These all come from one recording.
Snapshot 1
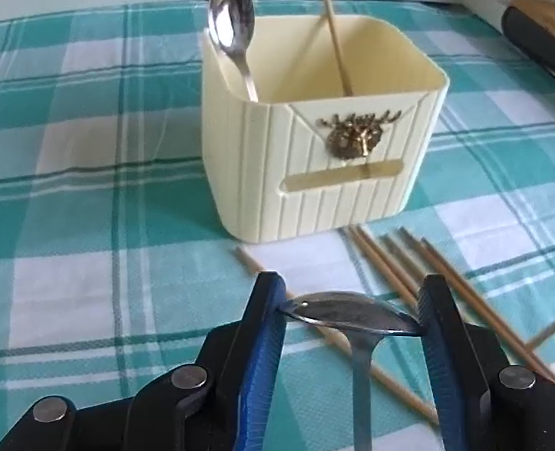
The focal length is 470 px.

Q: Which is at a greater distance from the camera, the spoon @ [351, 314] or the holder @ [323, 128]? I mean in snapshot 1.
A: the holder
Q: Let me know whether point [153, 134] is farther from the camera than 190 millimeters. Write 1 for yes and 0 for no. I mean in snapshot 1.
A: 1
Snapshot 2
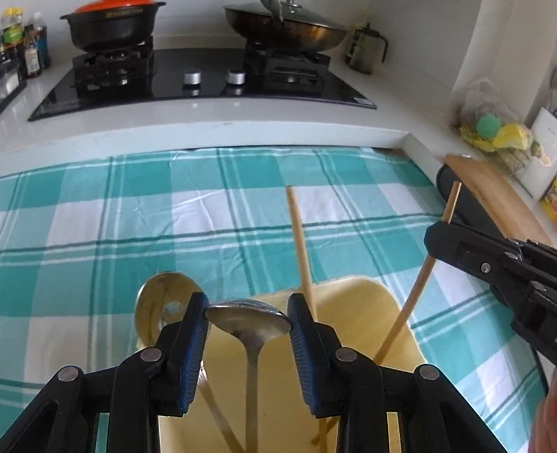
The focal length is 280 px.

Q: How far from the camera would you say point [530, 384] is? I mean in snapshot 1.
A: approx. 74 millimeters
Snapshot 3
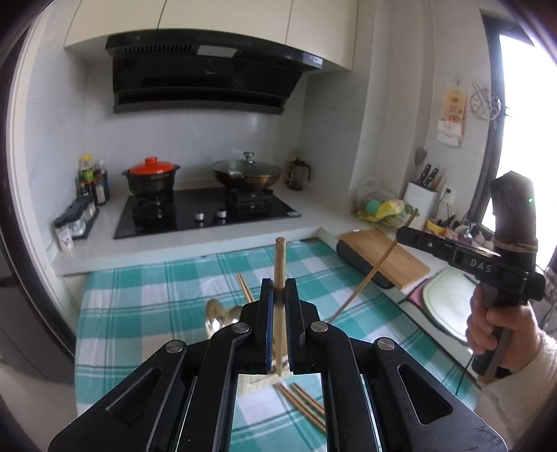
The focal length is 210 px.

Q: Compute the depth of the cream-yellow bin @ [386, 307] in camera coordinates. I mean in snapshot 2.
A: approx. 174 millimeters
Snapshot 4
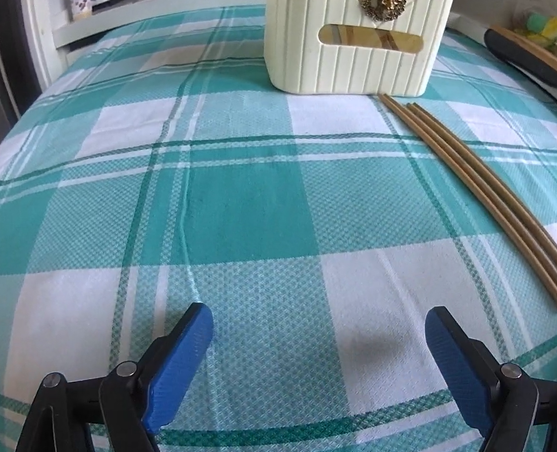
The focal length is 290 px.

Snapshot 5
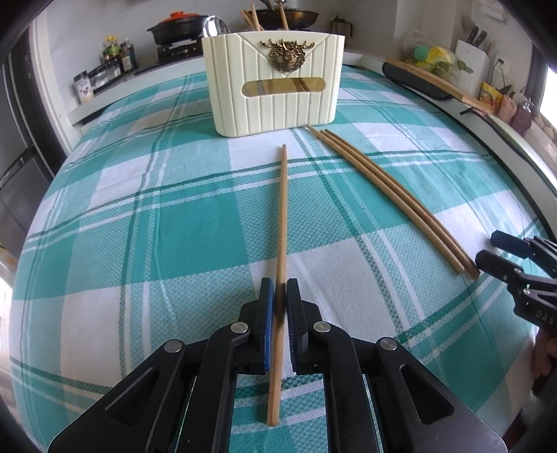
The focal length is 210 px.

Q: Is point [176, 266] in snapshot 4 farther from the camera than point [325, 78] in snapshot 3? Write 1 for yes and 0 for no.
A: 0
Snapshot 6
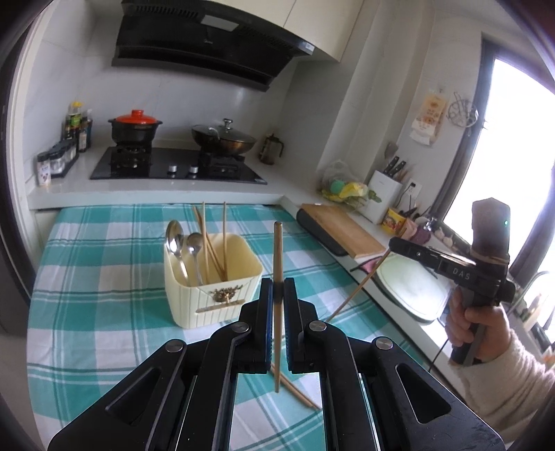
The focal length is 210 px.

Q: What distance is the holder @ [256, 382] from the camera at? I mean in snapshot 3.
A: approx. 302 millimeters
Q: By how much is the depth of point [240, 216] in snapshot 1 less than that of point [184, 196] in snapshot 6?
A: 335 millimeters
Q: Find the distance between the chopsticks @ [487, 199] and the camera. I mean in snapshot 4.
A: approx. 160 millimeters
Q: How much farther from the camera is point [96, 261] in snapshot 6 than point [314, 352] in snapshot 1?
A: 67 millimeters
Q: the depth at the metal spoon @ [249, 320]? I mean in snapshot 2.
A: approx. 107 millimeters
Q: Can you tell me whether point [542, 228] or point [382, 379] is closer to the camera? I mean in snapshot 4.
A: point [382, 379]
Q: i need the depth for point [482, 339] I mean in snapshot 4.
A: approx. 107 millimeters
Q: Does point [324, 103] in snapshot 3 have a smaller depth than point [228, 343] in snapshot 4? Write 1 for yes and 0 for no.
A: 0
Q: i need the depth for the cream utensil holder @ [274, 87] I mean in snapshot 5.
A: approx. 196 millimeters
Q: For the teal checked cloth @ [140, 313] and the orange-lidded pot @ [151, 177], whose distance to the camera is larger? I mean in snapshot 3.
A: the orange-lidded pot
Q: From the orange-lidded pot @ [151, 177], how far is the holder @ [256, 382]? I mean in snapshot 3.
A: approx. 729 millimeters
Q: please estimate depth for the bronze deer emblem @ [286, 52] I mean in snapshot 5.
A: approx. 161 millimeters
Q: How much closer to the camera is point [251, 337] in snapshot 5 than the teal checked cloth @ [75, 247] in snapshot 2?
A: 199 millimeters
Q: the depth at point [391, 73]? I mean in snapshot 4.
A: approx. 229 millimeters
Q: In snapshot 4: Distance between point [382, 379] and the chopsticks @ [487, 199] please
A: approx. 139 millimeters
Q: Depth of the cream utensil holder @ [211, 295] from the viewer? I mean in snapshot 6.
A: approx. 320 millimeters
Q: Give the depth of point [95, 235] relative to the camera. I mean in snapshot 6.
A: approx. 424 millimeters
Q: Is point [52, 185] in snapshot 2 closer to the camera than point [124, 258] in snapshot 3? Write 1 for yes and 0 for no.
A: 1
